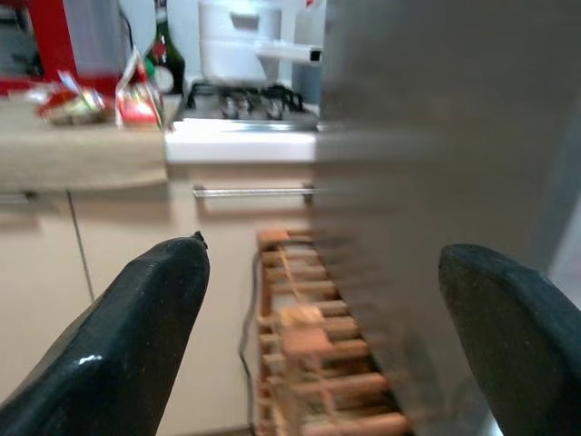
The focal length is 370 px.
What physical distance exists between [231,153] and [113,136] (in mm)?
171

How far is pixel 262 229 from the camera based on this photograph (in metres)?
0.652

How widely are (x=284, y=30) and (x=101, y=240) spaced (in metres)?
0.644

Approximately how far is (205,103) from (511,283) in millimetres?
768

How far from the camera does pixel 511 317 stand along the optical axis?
2.78 inches

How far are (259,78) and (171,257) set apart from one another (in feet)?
2.734

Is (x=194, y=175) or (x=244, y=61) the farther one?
(x=244, y=61)

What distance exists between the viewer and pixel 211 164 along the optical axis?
57.8 centimetres

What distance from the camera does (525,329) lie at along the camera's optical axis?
6.7 centimetres

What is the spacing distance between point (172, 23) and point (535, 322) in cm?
107.7

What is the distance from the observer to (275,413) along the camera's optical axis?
0.541 m

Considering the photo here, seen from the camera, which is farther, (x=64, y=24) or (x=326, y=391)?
(x=64, y=24)

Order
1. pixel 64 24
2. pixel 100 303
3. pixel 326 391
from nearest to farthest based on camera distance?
pixel 100 303, pixel 326 391, pixel 64 24

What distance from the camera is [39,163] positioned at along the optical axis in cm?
51.4

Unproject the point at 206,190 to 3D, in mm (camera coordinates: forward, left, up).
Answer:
(597, 139, 50)

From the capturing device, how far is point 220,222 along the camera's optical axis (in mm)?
629

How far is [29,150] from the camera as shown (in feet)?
1.667

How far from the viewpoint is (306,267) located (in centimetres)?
57.6

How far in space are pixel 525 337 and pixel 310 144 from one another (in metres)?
0.538

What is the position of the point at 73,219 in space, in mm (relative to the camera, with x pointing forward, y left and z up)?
(581, 346, 3)

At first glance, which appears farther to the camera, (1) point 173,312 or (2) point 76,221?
(2) point 76,221

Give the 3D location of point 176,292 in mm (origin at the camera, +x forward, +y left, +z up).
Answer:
(78, 24, -15)

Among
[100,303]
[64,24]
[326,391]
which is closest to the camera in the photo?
[100,303]
